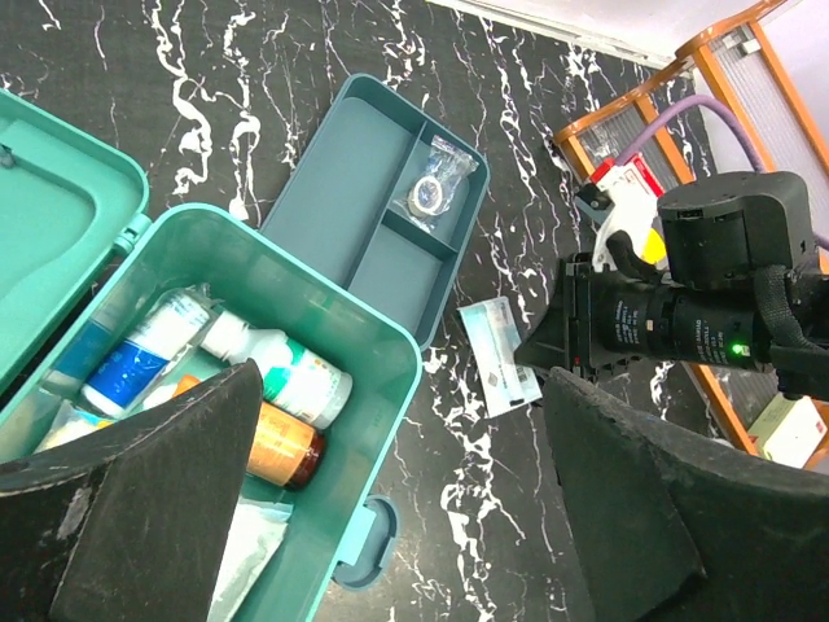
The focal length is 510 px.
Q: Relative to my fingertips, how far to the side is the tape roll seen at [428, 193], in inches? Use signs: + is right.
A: 0.8
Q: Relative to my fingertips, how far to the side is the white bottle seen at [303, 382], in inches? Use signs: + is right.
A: -2.6
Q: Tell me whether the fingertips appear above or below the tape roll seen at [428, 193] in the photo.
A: below
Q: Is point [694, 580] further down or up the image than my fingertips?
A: down
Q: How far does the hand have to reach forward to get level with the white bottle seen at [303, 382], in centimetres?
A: 9.8
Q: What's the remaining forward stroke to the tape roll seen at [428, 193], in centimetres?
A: 30.2
